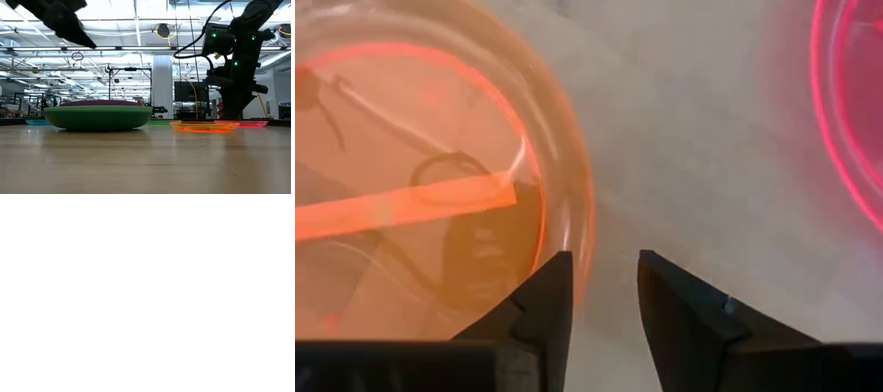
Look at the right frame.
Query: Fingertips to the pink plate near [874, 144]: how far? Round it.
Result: 4 inches
